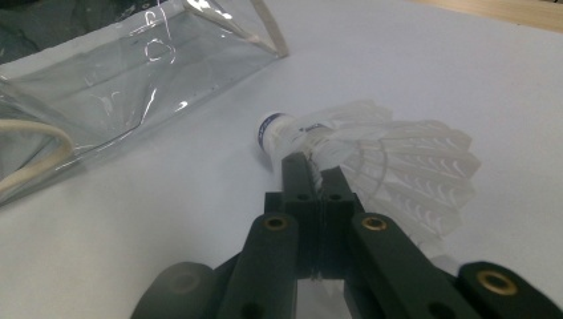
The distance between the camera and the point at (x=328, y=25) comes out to eleven inches.
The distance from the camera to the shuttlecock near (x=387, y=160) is five inches.
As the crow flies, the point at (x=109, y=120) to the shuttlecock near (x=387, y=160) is eight inches.
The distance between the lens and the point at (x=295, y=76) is nine inches.
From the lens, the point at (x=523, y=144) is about six inches away.
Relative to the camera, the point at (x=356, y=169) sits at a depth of five inches.
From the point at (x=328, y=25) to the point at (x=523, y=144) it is eight inches.
